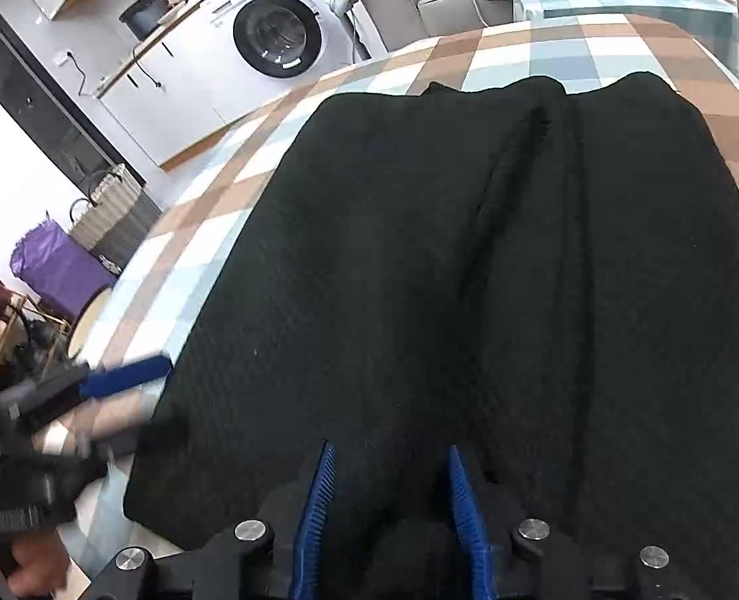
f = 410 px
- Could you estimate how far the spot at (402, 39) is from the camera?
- 58.5 in
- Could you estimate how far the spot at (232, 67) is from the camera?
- 78.7 in
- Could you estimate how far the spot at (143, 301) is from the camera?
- 15.0 in
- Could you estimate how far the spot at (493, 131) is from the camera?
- 8.5 in
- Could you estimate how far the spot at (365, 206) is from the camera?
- 8.8 in
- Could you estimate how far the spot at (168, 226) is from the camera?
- 19.0 in
